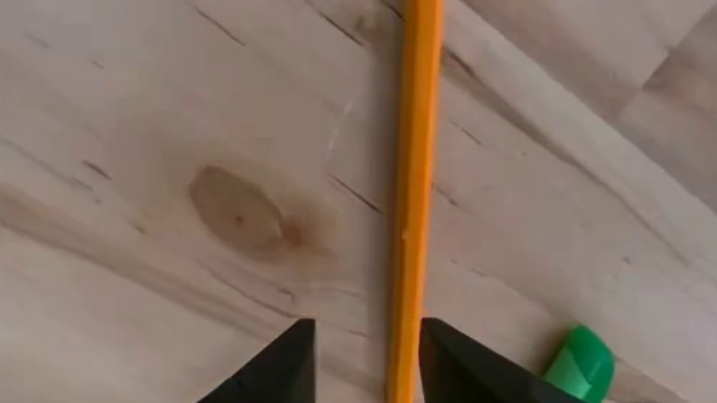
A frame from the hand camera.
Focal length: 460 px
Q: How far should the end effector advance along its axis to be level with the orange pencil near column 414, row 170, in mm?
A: 11 mm more.
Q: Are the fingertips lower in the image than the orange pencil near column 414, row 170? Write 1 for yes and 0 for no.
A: 1.
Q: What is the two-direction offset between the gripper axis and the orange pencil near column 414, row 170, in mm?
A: You'd move 9 mm right and 37 mm up.
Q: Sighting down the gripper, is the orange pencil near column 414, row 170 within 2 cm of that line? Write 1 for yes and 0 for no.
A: 0
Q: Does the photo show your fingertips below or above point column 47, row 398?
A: The fingertips appear above point column 47, row 398 in the photo.
